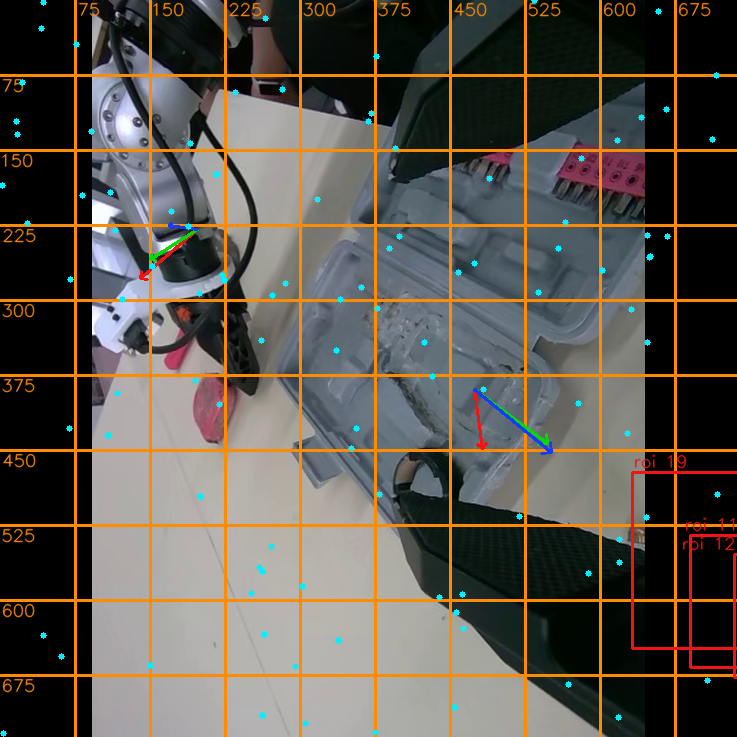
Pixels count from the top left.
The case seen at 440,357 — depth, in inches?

10.5 in.

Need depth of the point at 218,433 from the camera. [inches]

Estimated at 18.0 in.

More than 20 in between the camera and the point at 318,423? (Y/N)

N.

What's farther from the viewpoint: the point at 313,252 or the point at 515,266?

The point at 313,252, by depth.

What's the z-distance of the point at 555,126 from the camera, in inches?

3.3 in.

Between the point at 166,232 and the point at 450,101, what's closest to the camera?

Pretty sure it's the point at 450,101.

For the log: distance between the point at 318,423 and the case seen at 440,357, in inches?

My estimate is 4.0 in.

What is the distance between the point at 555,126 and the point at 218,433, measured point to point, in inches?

~16.9 in

